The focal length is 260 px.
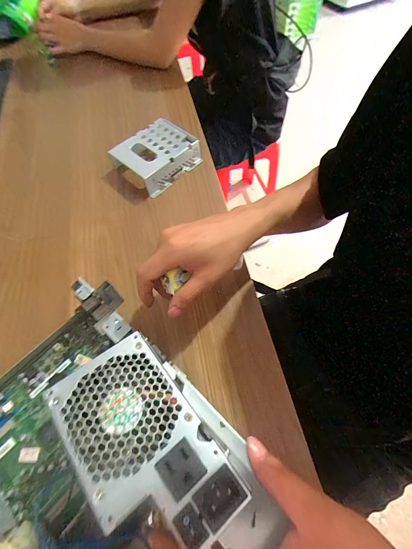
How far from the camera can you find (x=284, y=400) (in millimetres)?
320

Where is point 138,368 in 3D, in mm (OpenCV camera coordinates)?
(-55, 77, 214)

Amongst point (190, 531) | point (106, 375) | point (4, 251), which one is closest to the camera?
point (190, 531)

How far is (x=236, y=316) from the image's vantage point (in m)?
0.359

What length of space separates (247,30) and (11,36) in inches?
22.71

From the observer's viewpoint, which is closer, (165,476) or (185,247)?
(165,476)

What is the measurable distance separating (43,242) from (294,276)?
918 mm

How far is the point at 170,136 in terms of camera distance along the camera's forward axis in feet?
1.577

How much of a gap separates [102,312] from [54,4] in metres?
0.812

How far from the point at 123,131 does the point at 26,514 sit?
32.09 inches

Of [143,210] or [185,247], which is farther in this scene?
[143,210]

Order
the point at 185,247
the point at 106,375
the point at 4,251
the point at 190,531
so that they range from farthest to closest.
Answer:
the point at 4,251 → the point at 185,247 → the point at 106,375 → the point at 190,531

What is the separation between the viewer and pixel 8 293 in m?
0.381

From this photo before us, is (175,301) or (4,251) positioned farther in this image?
(4,251)

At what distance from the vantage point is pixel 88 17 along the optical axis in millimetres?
735

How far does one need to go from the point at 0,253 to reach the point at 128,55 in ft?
2.380

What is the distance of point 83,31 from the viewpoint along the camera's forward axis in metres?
0.636

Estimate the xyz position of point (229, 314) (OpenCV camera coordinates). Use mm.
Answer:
(32, 54, 358)

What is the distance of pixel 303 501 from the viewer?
0.167 meters

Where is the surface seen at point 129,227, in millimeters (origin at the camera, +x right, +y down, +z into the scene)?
(-125, -78, 435)

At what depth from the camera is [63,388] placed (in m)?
0.204

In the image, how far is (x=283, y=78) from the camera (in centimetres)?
83.2

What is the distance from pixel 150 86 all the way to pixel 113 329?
565 millimetres
